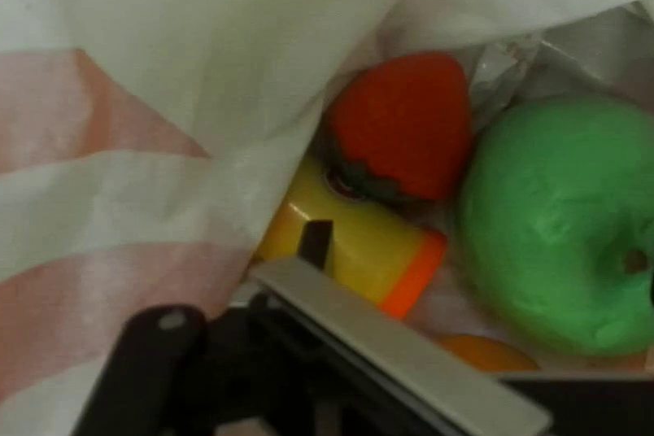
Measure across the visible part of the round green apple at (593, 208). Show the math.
Real size ≈ 7.5 cm
Edges: (518, 332), (651, 114)
Apparent size = sqrt((651 - 518)^2 + (332 - 114)^2) = 255 px
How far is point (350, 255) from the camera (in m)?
0.171
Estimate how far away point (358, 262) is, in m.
0.170
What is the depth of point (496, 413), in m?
0.073
